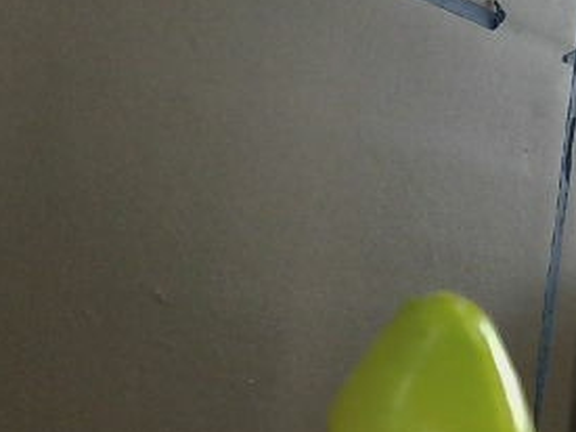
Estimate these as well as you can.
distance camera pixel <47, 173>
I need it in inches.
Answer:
About 13.8 inches.
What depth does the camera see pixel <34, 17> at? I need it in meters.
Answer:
About 0.340 meters.
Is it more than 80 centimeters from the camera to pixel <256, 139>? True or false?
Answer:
False.
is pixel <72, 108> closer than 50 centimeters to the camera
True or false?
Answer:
True.
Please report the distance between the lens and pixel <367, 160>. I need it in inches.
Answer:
About 18.4 inches.
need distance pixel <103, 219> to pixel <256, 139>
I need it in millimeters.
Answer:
About 81 millimeters.
